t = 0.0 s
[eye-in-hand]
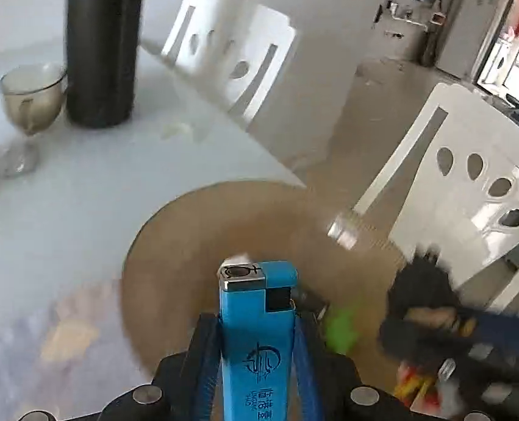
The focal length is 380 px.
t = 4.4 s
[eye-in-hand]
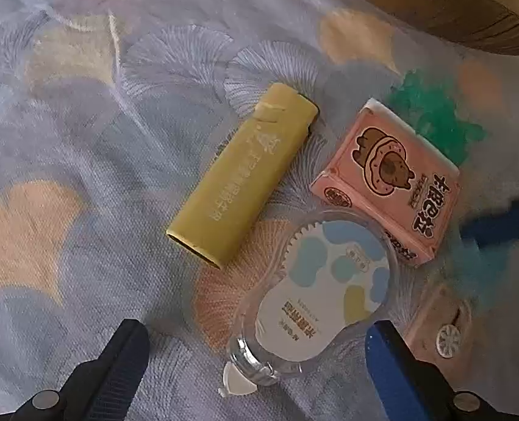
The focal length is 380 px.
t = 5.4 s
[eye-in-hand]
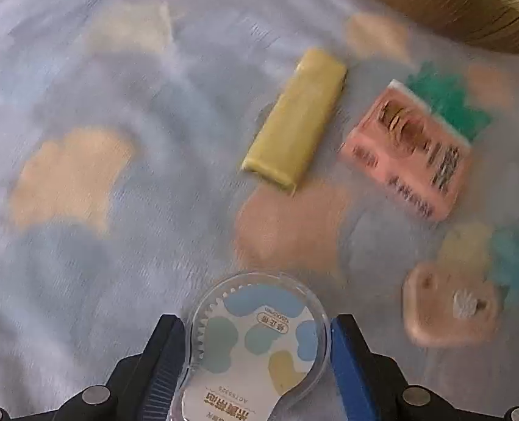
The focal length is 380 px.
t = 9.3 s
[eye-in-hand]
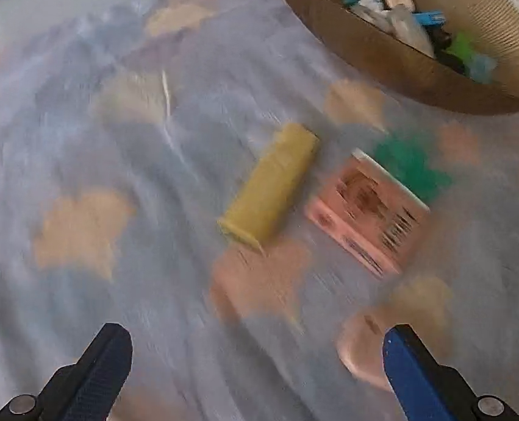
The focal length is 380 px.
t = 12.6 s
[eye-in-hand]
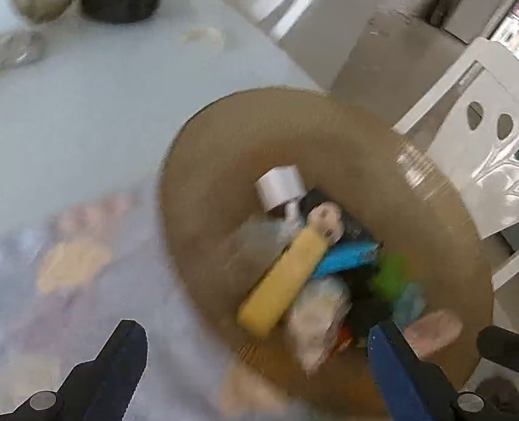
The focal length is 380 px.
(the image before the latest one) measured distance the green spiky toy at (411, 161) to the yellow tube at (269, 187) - 9 cm
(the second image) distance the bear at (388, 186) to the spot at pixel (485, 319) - 9 cm
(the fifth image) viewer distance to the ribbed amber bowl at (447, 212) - 31 cm
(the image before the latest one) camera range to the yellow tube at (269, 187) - 19 cm
